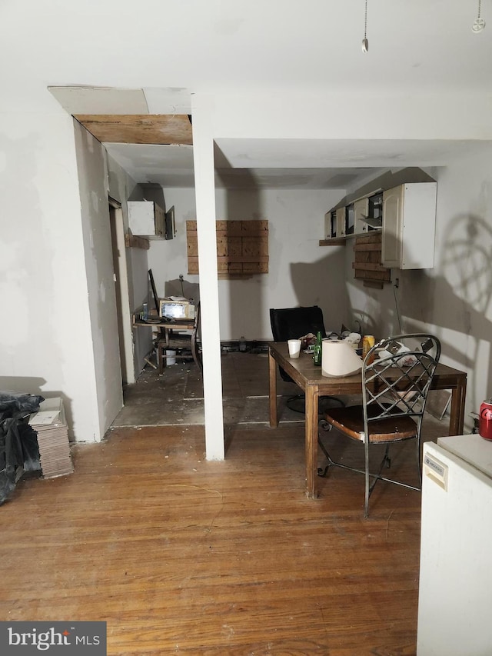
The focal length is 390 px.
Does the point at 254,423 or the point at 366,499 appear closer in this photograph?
the point at 366,499

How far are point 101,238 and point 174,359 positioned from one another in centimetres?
247

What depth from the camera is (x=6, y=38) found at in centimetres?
187

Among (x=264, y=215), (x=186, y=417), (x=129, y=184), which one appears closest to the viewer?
(x=186, y=417)

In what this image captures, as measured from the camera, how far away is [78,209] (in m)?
2.86

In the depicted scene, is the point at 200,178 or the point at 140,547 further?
the point at 200,178

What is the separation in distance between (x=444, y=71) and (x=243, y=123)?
1.21 m

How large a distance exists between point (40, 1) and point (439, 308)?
3356mm

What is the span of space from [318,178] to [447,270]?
2515 mm

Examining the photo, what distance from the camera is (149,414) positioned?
3.67 m

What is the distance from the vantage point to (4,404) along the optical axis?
2557mm

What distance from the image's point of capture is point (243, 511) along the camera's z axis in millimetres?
2232

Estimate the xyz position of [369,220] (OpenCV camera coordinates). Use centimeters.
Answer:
(129, -113, 411)

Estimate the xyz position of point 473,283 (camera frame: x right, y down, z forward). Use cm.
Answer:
(175, -34, 303)

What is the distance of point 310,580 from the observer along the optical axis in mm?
1733

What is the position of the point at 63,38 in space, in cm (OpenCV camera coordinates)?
(-87, -138, 188)

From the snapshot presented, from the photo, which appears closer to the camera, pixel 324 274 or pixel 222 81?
pixel 222 81

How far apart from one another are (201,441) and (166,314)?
234cm

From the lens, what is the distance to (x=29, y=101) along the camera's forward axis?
8.54ft

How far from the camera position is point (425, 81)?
2418 millimetres

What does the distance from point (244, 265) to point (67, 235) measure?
3416mm

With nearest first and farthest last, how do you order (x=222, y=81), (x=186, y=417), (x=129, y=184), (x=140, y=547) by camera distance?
(x=140, y=547) → (x=222, y=81) → (x=186, y=417) → (x=129, y=184)

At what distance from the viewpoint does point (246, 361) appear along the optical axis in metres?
5.54
